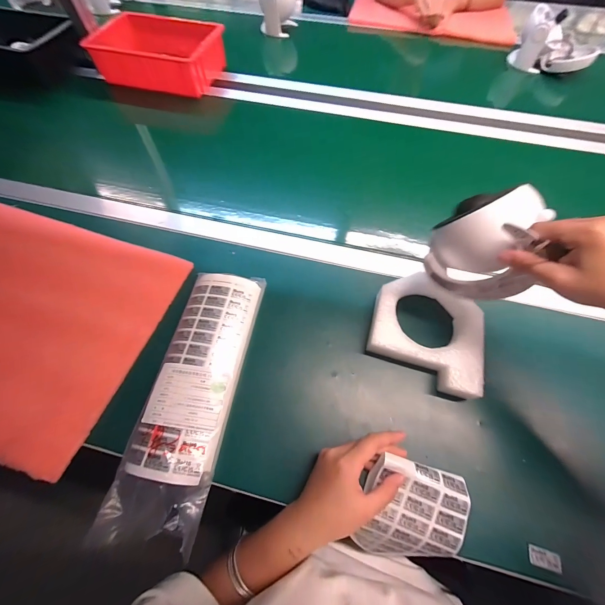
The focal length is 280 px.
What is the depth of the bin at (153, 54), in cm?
72.3
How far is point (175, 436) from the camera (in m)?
0.351
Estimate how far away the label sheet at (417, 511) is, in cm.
32.0
